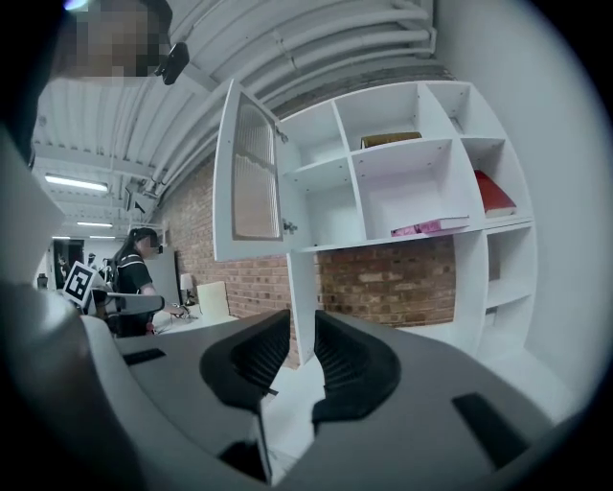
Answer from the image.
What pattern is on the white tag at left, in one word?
Checkered

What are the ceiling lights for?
They are used to light up the room.

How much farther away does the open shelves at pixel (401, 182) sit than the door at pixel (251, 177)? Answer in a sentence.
The difference in camera distance, the open shelves at pixel (401, 182) minus the door at pixel (251, 177), is 0.174 m.

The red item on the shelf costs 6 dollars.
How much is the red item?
6 dollars

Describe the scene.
A gripper with black fingers points toward a white wall-mounted shelving unit holding a few items, with one glass-paneled door standing open. Behind it is a brick wall, and people can be seen on the left. The ceiling is white with exposed pipes and long lights.

